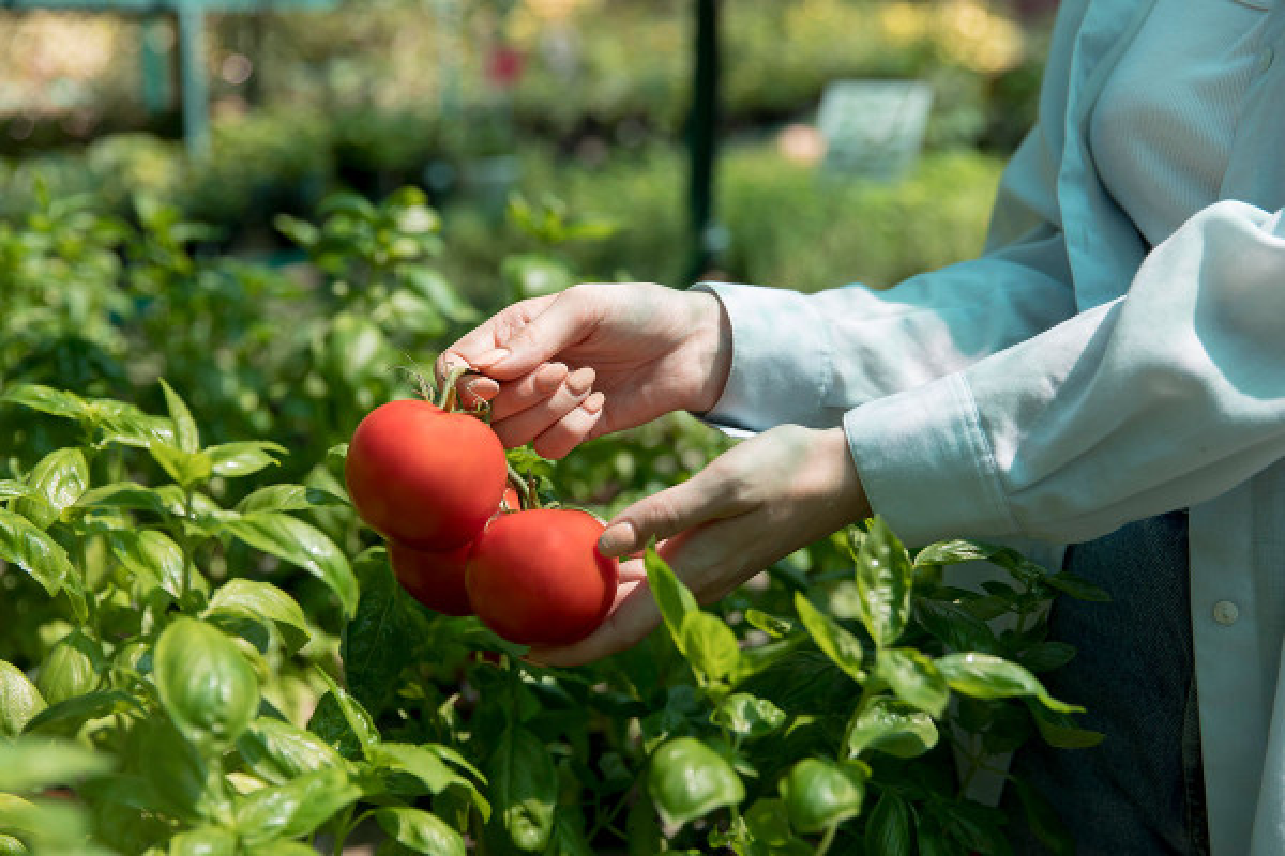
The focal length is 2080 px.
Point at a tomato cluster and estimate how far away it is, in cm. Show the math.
Pixel: (474, 527)
Edges: (358, 429), (594, 628)
Size in the image = sqrt((594 - 358)^2 + (628 - 429)^2) = 309 px
Actual size ≈ 14.1 cm
Depth = focal length * actual size / size in the image = 2080 * 14.1 / 309 = 94.9 cm
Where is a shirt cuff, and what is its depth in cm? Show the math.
Pixel: (930, 463)
Edges: (879, 399), (984, 536)
Size in the image = sqrt((984 - 879)^2 + (536 - 399)^2) = 173 px
Actual size ≈ 8.1 cm
Depth = focal length * actual size / size in the image = 2080 * 8.1 / 173 = 97.4 cm
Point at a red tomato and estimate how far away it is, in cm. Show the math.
Pixel: (425, 474)
Edges: (350, 446), (497, 501)
Size in the image = sqrt((497 - 350)^2 + (501 - 446)^2) = 157 px
Actual size ≈ 7.1 cm
Depth = focal length * actual size / size in the image = 2080 * 7.1 / 157 = 94.1 cm
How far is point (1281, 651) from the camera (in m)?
0.98
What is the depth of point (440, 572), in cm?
99.1
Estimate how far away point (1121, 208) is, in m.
1.13
